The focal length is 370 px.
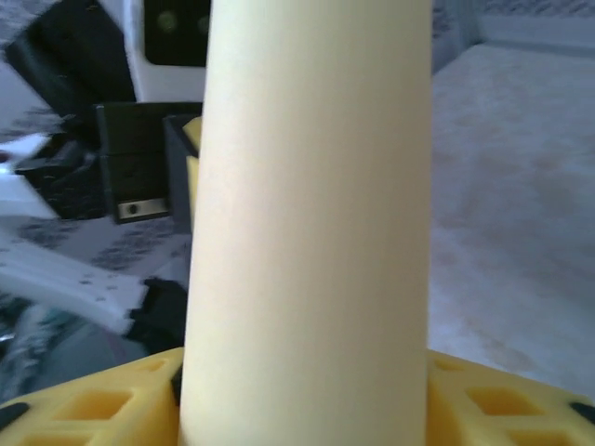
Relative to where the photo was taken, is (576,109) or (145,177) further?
(576,109)

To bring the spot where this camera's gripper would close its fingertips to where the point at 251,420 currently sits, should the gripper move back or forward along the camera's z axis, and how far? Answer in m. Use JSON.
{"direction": "back", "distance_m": 0.034}

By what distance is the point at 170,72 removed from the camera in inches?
7.08

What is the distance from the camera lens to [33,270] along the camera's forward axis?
1.357ft

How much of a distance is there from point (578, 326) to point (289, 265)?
396 mm

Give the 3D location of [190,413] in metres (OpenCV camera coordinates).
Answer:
(-0.020, 0.034, 0.067)

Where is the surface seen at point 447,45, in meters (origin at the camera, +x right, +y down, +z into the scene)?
(0.329, -0.397, 0.795)

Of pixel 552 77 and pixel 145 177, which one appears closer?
pixel 145 177

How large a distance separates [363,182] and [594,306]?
1.315 feet

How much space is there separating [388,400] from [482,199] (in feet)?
1.619

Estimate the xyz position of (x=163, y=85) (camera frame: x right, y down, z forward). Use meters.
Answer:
(-0.068, -0.071, 0.183)

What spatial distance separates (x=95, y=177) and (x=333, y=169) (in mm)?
265

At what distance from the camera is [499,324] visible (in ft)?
1.236

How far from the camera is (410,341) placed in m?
0.064

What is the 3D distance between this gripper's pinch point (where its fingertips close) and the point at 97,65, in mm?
226

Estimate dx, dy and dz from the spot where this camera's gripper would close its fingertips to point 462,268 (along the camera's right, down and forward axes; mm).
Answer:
(198, 14, 346)

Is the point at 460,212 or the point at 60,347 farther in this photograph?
the point at 60,347

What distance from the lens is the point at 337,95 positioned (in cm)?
6.3

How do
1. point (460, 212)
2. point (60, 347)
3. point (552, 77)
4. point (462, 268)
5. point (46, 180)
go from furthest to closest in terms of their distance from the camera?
point (60, 347)
point (552, 77)
point (460, 212)
point (462, 268)
point (46, 180)

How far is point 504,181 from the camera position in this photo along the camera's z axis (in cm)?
49.2

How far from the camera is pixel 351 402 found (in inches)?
2.32

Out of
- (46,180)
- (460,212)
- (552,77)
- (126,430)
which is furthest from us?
(552,77)

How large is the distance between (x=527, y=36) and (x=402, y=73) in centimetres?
80.1

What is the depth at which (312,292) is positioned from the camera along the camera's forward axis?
6.0 centimetres

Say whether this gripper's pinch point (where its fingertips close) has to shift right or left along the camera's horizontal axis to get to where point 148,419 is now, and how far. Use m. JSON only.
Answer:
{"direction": "left", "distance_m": 0.027}

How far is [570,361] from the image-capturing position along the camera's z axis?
0.326 meters

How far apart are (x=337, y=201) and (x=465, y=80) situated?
752 millimetres
